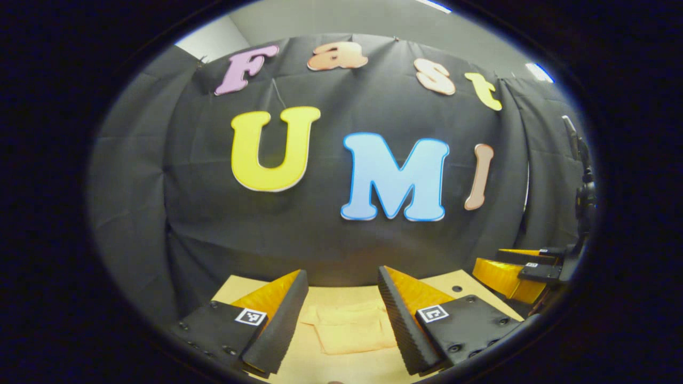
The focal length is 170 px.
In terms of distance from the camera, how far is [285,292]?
9.9cm

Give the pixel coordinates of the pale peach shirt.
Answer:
[349, 328]

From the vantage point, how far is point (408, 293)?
3.64 inches

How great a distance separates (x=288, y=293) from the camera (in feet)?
0.323

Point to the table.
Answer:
(341, 368)
